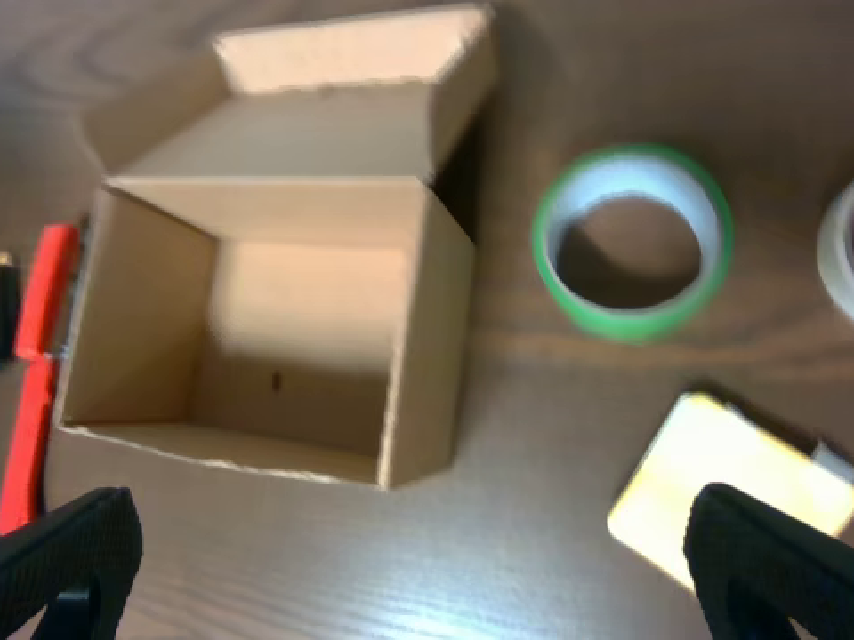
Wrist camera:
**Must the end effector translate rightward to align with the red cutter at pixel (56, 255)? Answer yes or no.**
No.

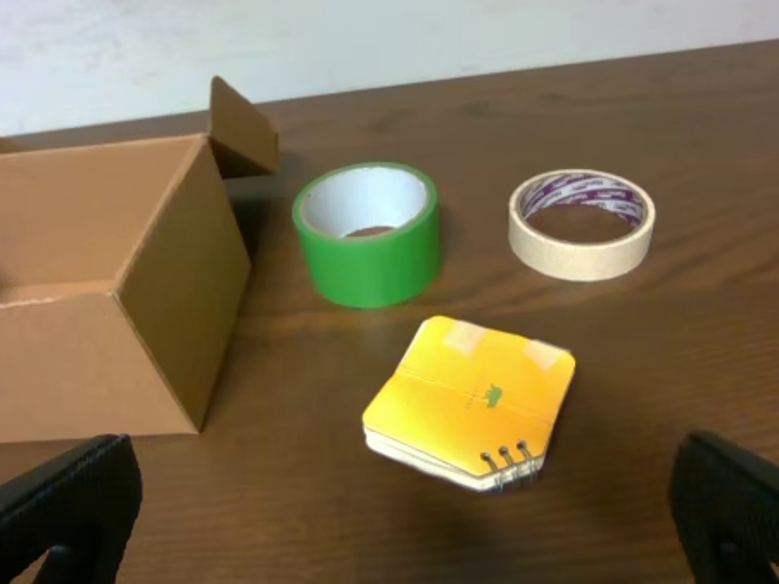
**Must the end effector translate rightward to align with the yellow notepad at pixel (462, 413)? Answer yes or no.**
Yes.

